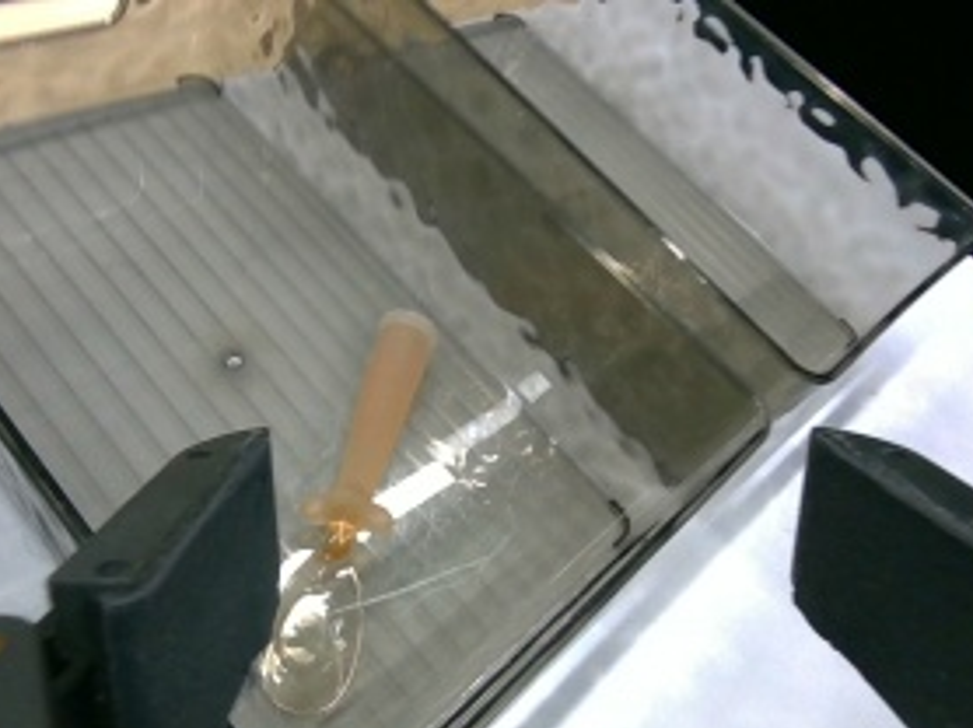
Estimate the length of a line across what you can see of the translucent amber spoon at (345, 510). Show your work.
Real size ≈ 2.5 cm
Endpoints: (308, 500), (389, 522)
Size in the image = sqrt((389 - 308)^2 + (522 - 500)^2) = 84 px
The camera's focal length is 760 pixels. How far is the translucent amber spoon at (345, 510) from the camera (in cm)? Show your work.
Depth = focal length * real size / size in the image = 760 * 2.5 / 84 = 22.6 cm
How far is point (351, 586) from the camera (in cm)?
22.0
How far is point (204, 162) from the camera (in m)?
0.29
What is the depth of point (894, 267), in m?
0.33
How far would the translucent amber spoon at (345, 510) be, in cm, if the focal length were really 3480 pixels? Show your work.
Depth = focal length * real size / size in the image = 3480 * 2.5 / 84 = 103.6 cm
